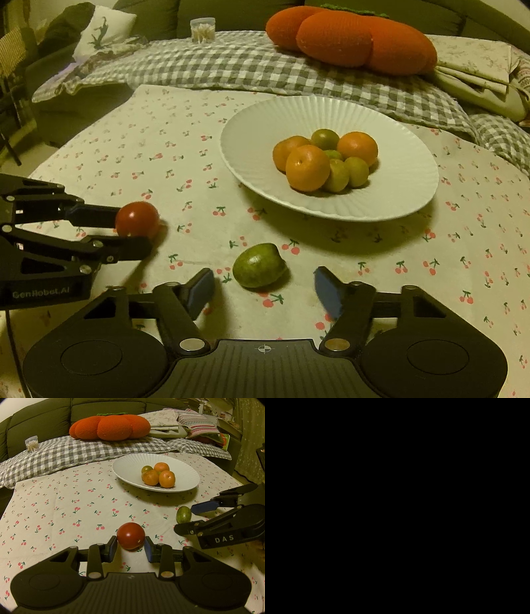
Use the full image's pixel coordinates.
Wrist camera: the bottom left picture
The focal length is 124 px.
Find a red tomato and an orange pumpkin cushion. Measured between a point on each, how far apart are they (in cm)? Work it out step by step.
Red tomato: at (130, 538), depth ≈ 14.2 cm
Orange pumpkin cushion: at (111, 427), depth ≈ 35.3 cm
Difference in the image plane ≈ 32.3 cm
Depth difference = 35.3 - 14.2 = 21.1 cm
Total distance = √(difference in the image plane² + depth difference²) = √(32.3² + 21.1²) = 38.6 cm
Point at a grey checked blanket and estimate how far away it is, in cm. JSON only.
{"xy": [66, 453], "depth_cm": 34.8}
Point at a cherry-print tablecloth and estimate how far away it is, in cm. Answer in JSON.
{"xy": [66, 504], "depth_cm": 23.1}
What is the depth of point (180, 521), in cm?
19.2
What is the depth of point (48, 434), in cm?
60.2
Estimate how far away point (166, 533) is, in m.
0.185
